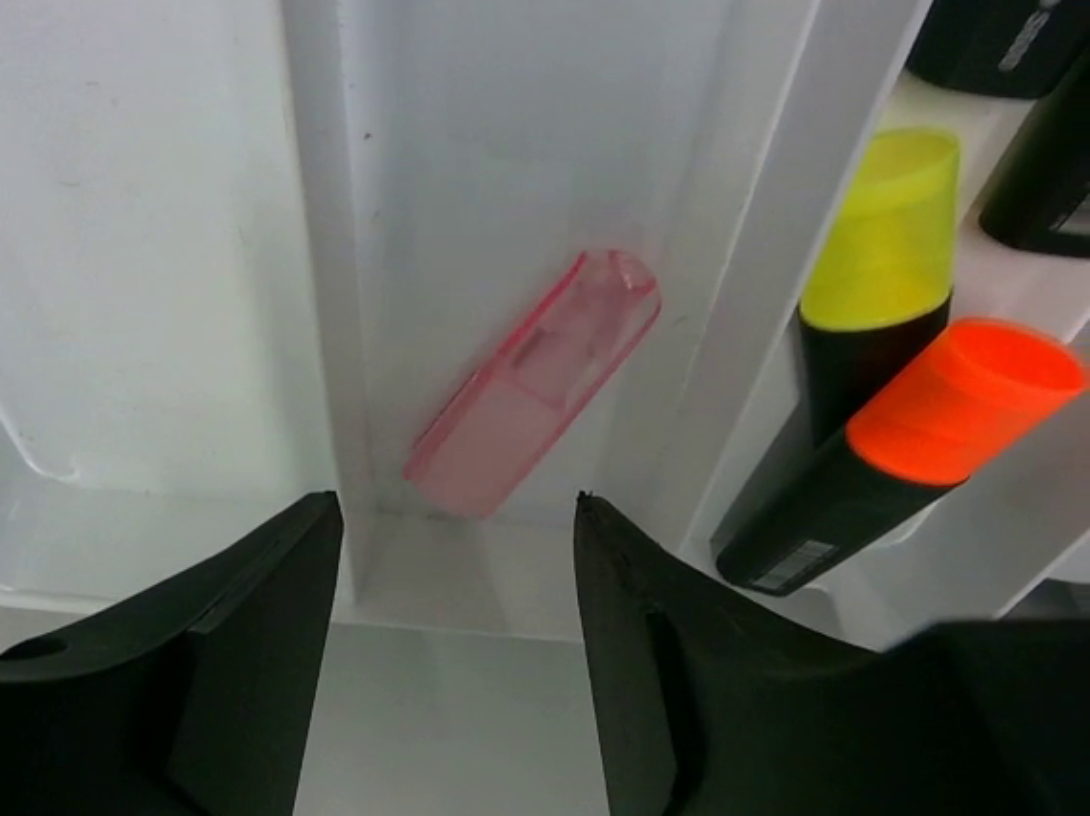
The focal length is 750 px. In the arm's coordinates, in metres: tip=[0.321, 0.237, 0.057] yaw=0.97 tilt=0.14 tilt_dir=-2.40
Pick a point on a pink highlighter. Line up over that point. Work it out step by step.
Pink highlighter: at (519, 404)
Where the gripper would land: (473, 400)
Error right in the picture ~ 0.011 m
Error up in the picture ~ -0.001 m
Picture right, in the arm's axes = (cos(yaw), sin(yaw)) = (cos(0.97), sin(0.97)) = (0.565, 0.825)
Picture up, in the arm's axes = (-sin(yaw), cos(yaw)) = (-0.825, 0.565)
Move = error right * picture right + error up * picture up = 0.011 * (0.565, 0.825) + (-0.001) * (-0.825, 0.565) = (0.007, 0.009) m
New position = tip + move = (0.321, 0.237) + (0.007, 0.009) = (0.328, 0.246) m
Length of the move = sqrt(0.007**2 + 0.009**2) = 0.011 m
Lined up already (within 0.02 m)? 0.011 < 0.02, so yes
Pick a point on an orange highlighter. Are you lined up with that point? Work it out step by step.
Orange highlighter: at (989, 379)
Where the gripper would land: (473, 400)
Error right in the picture ~ 0.091 m
Error up in the picture ~ 0.033 m
Picture right, in the arm's axes = (cos(yaw), sin(yaw)) = (cos(0.97), sin(0.97)) = (0.565, 0.825)
Picture up, in the arm's axes = (-sin(yaw), cos(yaw)) = (-0.825, 0.565)
Move = error right * picture right + error up * picture up = 0.091 * (0.565, 0.825) + 0.033 * (-0.825, 0.565) = (0.024, 0.094) m
New position = tip + move = (0.321, 0.237) + (0.024, 0.094) = (0.345, 0.331) m
Length of the move = sqrt(0.024**2 + 0.094**2) = 0.097 m
Lined up (within 0.02 m)? 0.097 >= 0.02, so no
